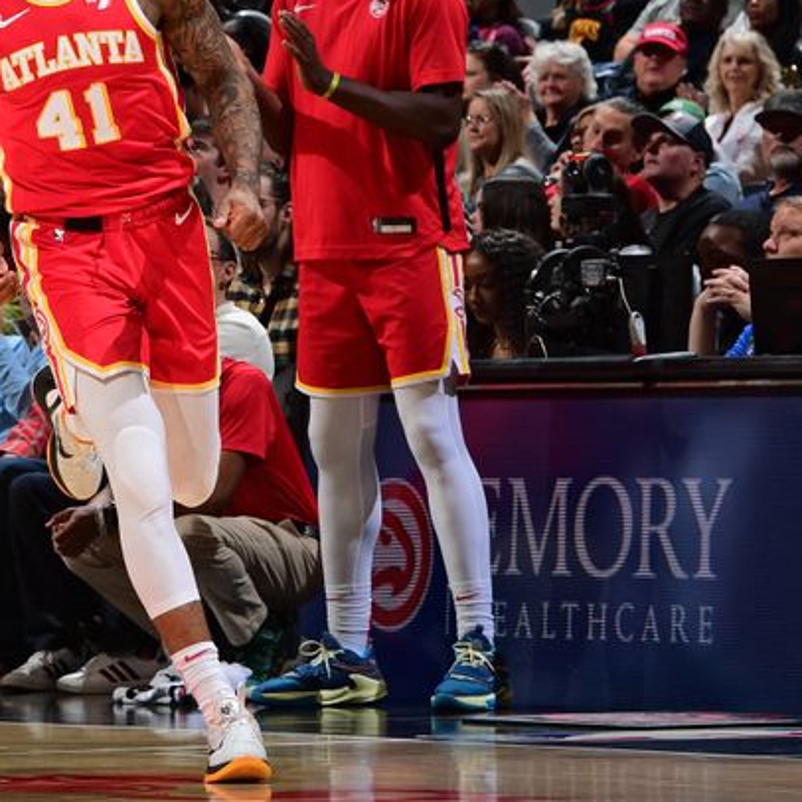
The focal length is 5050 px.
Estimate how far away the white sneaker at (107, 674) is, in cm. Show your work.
Edges: (61, 676), (153, 676)
Real span across the view ≈ 30.6 cm
Span in the image = 153 − 61 = 92 px
Distance from the camera = focal length × real span ÷ span in the image = 5050 × 30.6 ÷ 92 = 1679.7 cm
